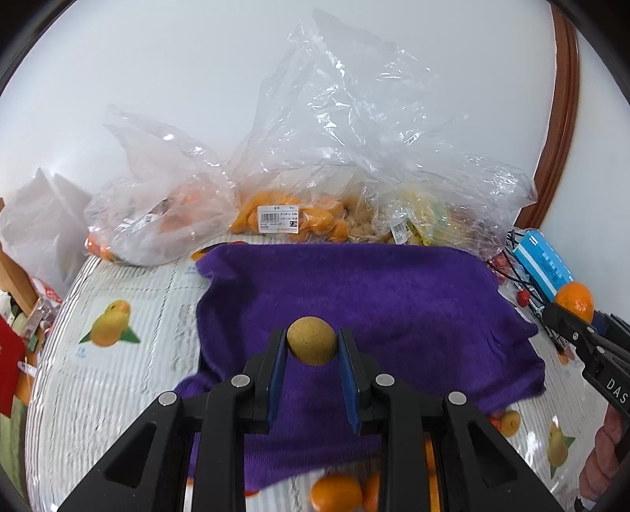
Depth-wise, pixel (362,247) or pixel (384,158): which comes first? Answer in JSON.
Answer: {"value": "pixel (384,158)"}
What distance is there between pixel (221,358) and pixel (384,158)? I need it in cm. Answer in JSON.
Answer: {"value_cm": 18}
Say the depth of pixel (407,242). I need it in cm. Answer in JSON.
Answer: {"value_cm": 31}
how far is it pixel (234,366) to pixel (407,242)
I need it in cm. Answer in JSON.
Answer: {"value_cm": 26}
what depth is pixel (362,474) at
I need it in cm. Answer in JSON.
Answer: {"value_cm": 13}
For pixel (234,366) and pixel (182,220), which is farther from the camera? Answer in JSON.
Answer: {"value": "pixel (182,220)"}
what's the real distance pixel (182,220) to pixel (362,474)
I need it in cm. Answer in JSON.
Answer: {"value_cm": 28}
How far does pixel (221,358) lie from the point of view of this shot? I need it in cm. Answer in JSON.
Answer: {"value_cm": 16}
